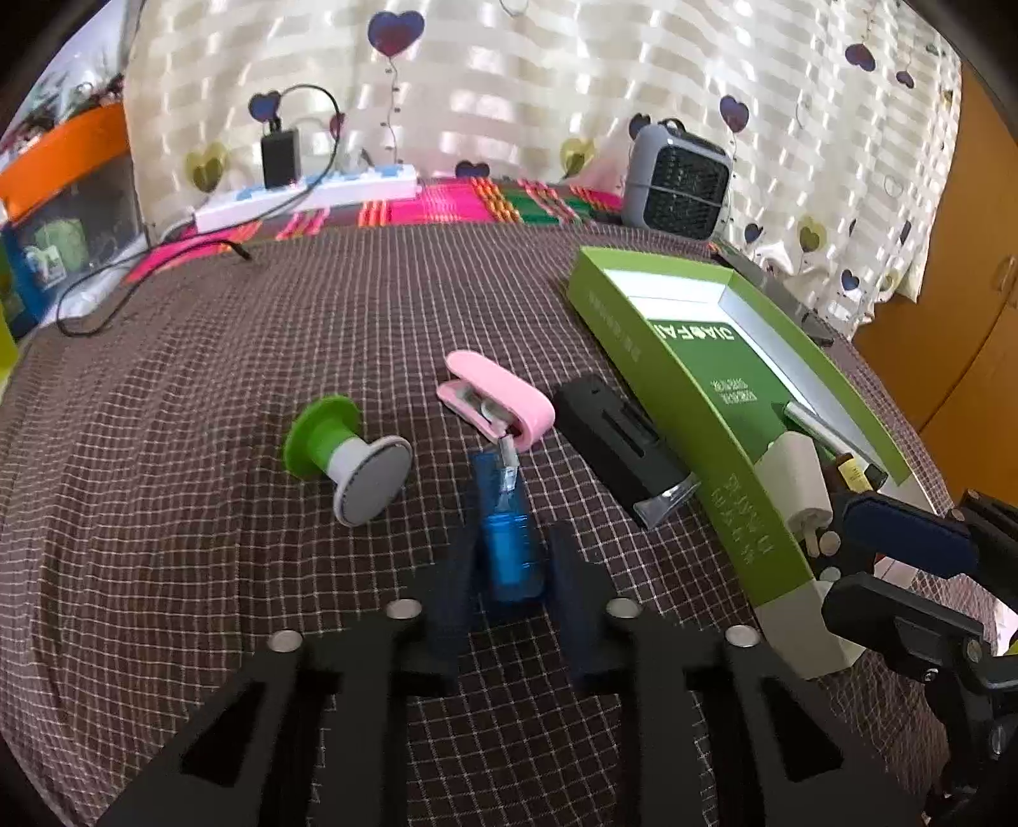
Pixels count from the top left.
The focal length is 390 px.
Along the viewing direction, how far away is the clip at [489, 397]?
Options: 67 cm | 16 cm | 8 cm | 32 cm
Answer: 16 cm
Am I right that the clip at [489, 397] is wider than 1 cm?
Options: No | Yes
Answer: Yes
